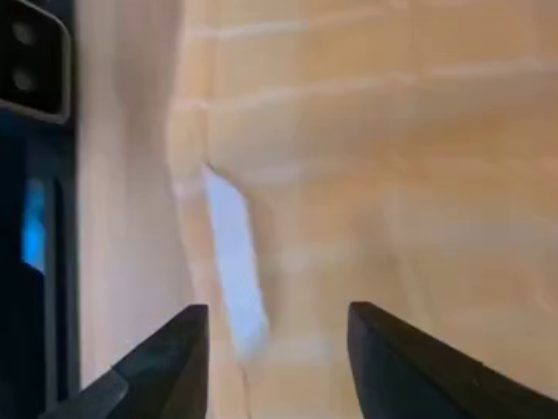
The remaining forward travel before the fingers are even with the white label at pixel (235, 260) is 2.8 in.
